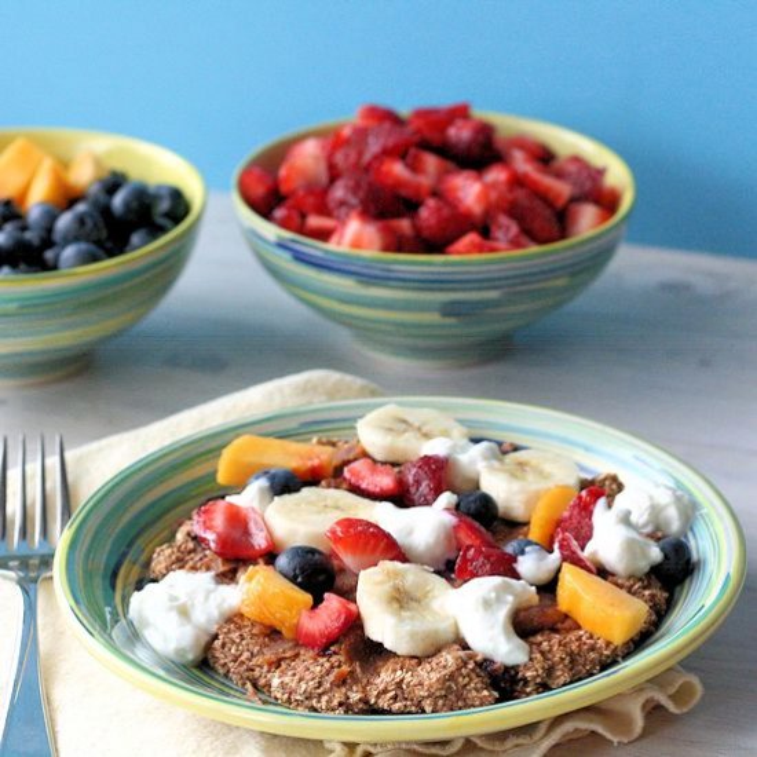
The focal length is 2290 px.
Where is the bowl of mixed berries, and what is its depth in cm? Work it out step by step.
Pixel: (434, 225)
Endpoints: (241, 222), (624, 225)
Apparent size = sqrt((624 - 241)^2 + (225 - 222)^2) = 383 px
Real size ≈ 14.9 cm
Depth = focal length * real size / apparent size = 2290 * 14.9 / 383 = 89.1 cm
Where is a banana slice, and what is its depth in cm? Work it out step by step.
Pixel: (313, 515)
Endpoints: (267, 526), (376, 503)
Apparent size = sqrt((376 - 267)^2 + (526 - 503)^2) = 111 px
Real size ≈ 3.4 cm
Depth = focal length * real size / apparent size = 2290 * 3.4 / 111 = 70.1 cm
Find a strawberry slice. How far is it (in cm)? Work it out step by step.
Pixel: (231, 530)
Endpoints: (193, 515), (273, 547)
Apparent size = sqrt((273 - 193)^2 + (547 - 515)^2) = 86 px
Real size ≈ 2.6 cm
Depth = focal length * real size / apparent size = 2290 * 2.6 / 86 = 69.2 cm
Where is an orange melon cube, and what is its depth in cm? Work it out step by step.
Pixel: (273, 457)
Endpoints: (219, 460), (333, 457)
Apparent size = sqrt((333 - 219)^2 + (460 - 457)^2) = 114 px
Real size ≈ 3.7 cm
Depth = focal length * real size / apparent size = 2290 * 3.7 / 114 = 74.3 cm
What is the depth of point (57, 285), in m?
0.839
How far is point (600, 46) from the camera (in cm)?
100.0
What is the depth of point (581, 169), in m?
0.939
